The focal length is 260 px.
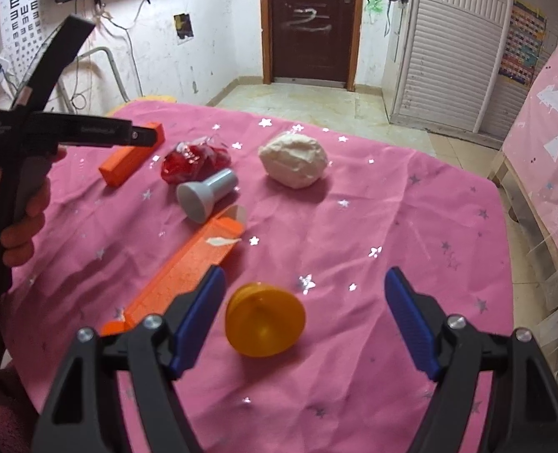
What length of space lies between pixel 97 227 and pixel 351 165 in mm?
248

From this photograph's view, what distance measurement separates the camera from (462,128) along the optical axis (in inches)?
60.92

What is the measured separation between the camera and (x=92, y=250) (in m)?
0.179

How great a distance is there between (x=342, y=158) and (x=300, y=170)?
2.47 inches

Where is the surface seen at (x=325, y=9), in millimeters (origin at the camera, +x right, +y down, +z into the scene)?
(359, -1903, 1628)

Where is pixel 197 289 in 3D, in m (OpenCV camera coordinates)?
(-0.033, 0.025, 0.097)

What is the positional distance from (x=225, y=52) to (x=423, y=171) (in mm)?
2395

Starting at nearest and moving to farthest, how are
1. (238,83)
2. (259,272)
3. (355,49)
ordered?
1. (259,272)
2. (355,49)
3. (238,83)

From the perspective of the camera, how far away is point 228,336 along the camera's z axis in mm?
118

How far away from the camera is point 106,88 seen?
35.11 inches

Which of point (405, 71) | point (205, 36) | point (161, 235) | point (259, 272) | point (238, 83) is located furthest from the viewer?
point (238, 83)

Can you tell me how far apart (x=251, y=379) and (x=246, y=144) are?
222mm

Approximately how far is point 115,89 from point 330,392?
141.3 cm

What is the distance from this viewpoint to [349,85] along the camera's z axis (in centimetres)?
211.6

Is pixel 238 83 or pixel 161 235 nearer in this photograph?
pixel 161 235

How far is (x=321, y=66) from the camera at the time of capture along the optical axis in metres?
2.076

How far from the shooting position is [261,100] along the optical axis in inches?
80.67

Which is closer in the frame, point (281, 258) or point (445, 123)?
point (281, 258)

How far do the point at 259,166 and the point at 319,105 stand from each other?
77.67 inches

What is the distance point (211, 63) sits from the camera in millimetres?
1778

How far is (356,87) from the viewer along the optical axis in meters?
2.124

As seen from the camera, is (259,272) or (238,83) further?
(238,83)

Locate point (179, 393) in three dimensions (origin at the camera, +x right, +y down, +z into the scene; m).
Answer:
(-0.057, 0.094, 0.114)
